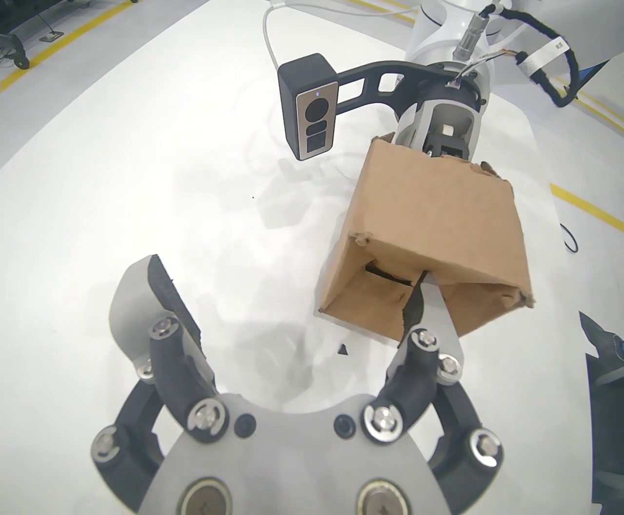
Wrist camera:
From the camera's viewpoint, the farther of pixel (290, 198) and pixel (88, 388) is pixel (290, 198).
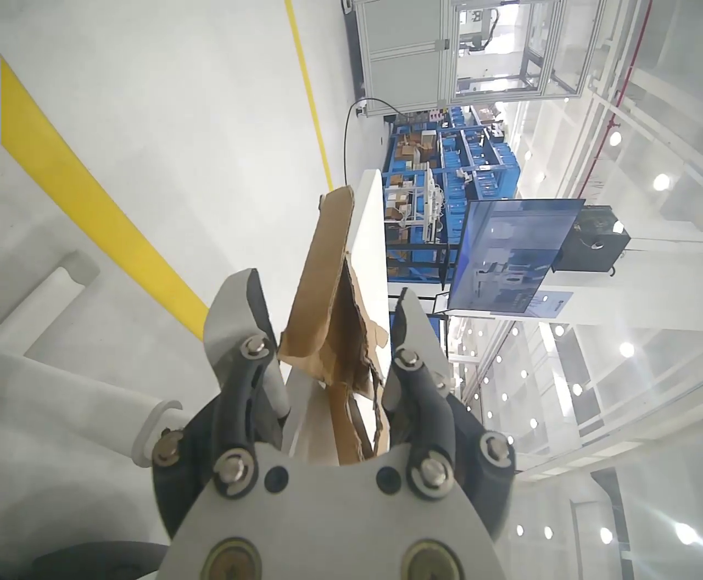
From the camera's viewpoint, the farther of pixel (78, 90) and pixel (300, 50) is pixel (300, 50).
